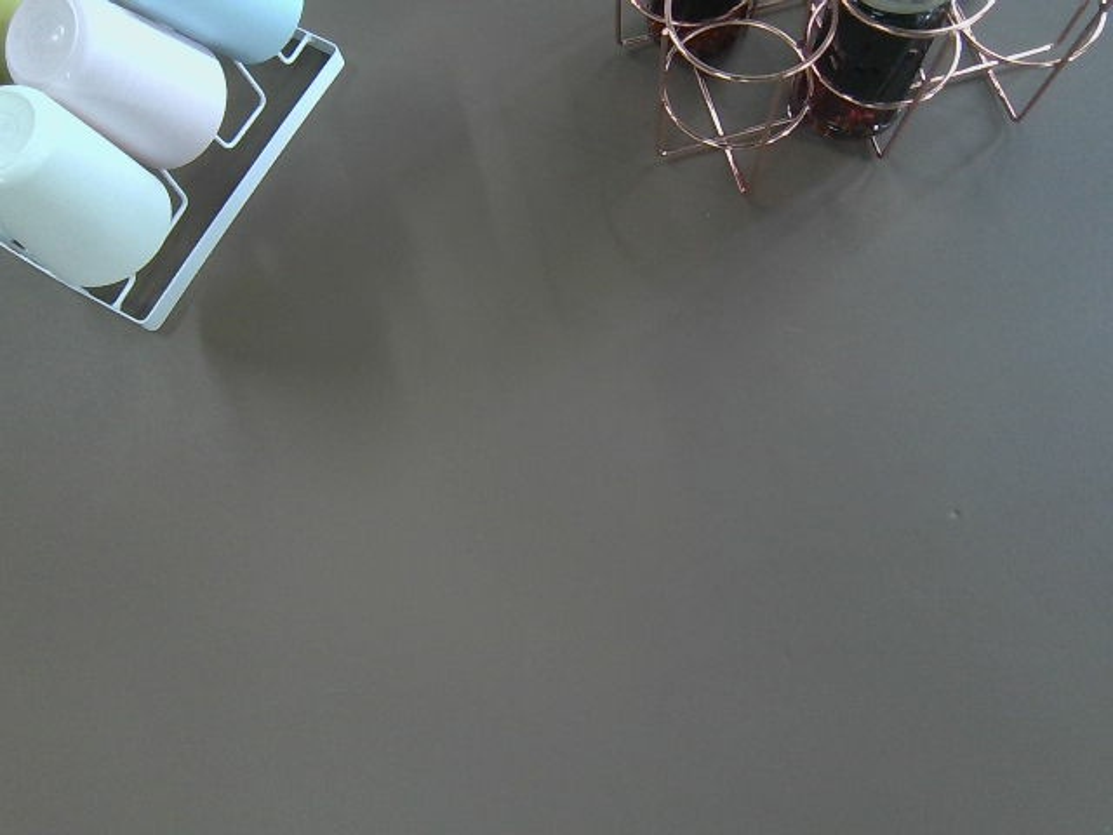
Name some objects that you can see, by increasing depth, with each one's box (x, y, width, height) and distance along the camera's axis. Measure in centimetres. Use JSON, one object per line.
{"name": "white plastic cup", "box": [0, 85, 172, 202], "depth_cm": 39.1}
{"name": "white plastic cup", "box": [5, 0, 223, 169], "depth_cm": 41.5}
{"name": "dark glass spice jar", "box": [809, 0, 141, 139], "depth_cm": 43.8}
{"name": "white cup rack", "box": [0, 30, 344, 301], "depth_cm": 54.5}

